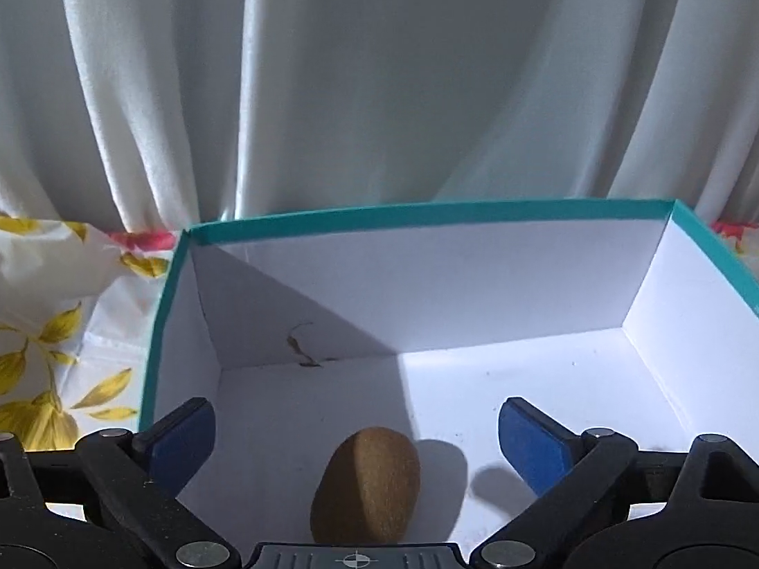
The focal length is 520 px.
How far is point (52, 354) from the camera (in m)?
0.303
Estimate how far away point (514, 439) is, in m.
0.133
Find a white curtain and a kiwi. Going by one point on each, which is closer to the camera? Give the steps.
White curtain: at (353, 30), depth: about 31.8 cm
Kiwi: at (364, 485), depth: about 21.4 cm
Compare the depths: 21.4 < 31.8
Closer to the camera: kiwi
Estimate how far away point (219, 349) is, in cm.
29.6
